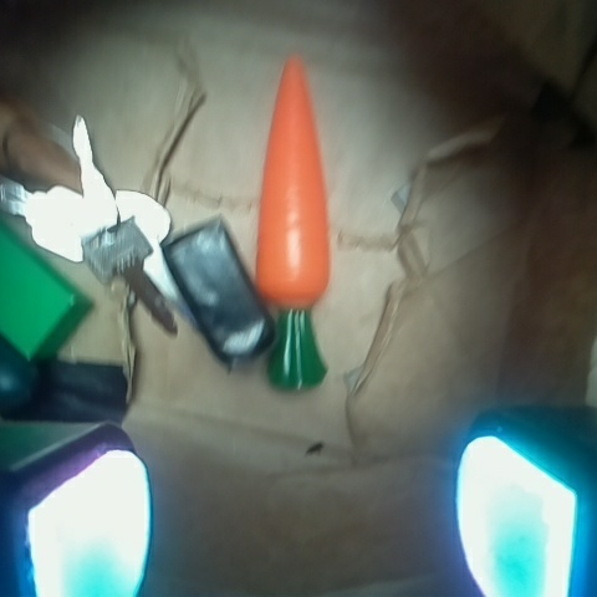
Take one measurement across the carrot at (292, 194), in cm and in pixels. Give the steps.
True size ≈ 13.5 cm
Edges: (292, 57), (292, 388)
Apparent size = 388 − 57 = 331 px
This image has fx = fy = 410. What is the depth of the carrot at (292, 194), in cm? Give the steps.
Distance = focal length × true size / apparent size = 410 × 13.5 / 331 = 16.7 cm
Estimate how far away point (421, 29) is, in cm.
16.1
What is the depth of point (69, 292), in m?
0.155
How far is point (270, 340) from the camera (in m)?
0.140
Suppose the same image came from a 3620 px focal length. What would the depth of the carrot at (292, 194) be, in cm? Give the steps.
Distance = focal length × true size / apparent size = 3620 × 13.5 / 331 = 147.6 cm
